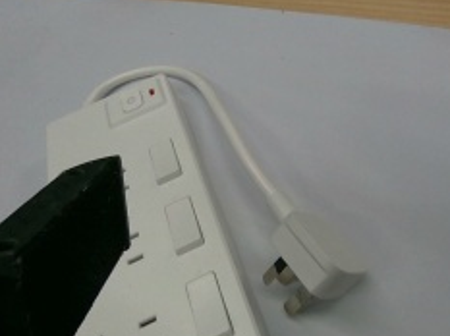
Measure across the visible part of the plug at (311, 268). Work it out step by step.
Actual size ≈ 3.6 cm
Edges: (280, 227), (334, 298)
Size in pixels = √((334 - 280)² + (298 - 227)²) = 89 px
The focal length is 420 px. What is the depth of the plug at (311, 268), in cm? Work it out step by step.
Depth = focal length × actual size / size in pixels = 420 × 3.6 / 89 = 17.0 cm
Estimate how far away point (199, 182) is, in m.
0.216
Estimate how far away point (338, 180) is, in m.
0.227
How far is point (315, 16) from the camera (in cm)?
32.2
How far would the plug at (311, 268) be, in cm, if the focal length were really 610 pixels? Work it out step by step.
Depth = focal length × actual size / size in pixels = 610 × 3.6 / 89 = 24.7 cm
